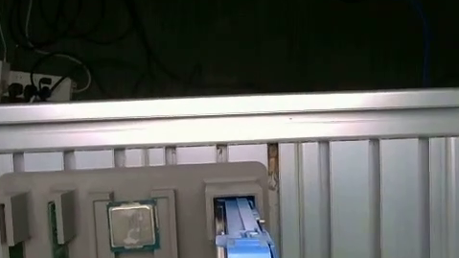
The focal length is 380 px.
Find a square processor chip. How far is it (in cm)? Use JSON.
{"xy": [132, 220], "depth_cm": 27.6}
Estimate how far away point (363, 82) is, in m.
1.121
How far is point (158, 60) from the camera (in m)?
1.104
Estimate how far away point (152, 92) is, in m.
1.107
